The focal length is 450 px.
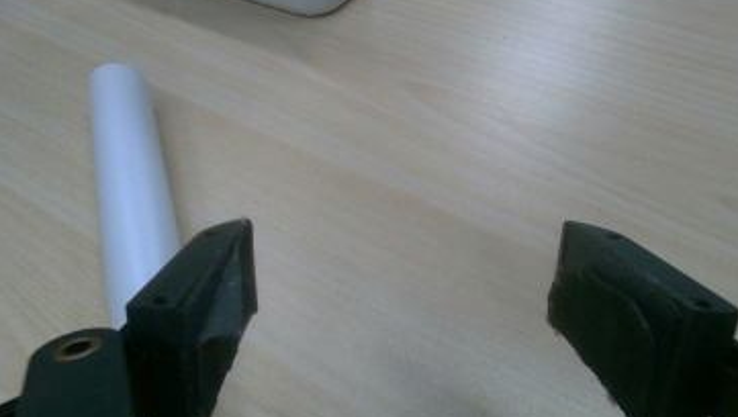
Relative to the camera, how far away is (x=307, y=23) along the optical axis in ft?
0.861

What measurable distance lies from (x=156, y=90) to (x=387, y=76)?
0.119m

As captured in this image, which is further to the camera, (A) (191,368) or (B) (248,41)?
(B) (248,41)

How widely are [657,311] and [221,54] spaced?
0.238m

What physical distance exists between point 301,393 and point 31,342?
94 millimetres

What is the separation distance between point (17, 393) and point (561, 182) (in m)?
0.212

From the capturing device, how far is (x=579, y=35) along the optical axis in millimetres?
256

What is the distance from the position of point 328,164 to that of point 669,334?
149mm

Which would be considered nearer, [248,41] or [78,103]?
[78,103]

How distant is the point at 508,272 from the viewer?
16.4cm

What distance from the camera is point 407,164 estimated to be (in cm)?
19.6

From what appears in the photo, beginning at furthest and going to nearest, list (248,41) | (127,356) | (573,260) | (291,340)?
(248,41) → (291,340) → (573,260) → (127,356)

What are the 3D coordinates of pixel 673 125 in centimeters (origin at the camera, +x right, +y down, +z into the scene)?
(14.4, -3.9, 21.1)

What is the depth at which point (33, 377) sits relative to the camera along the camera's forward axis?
2.17 inches

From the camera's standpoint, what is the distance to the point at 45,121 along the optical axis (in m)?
0.212

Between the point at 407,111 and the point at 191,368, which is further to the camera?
the point at 407,111

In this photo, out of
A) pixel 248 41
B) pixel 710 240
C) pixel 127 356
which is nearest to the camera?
pixel 127 356

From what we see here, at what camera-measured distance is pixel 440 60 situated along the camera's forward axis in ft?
0.791

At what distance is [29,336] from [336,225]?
113 mm

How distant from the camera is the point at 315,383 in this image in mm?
140

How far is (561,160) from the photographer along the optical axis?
7.79 inches

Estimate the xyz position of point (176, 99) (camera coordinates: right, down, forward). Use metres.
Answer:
(-0.096, -0.055, 0.222)

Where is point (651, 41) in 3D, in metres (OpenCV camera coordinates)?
(0.159, -0.094, 0.253)
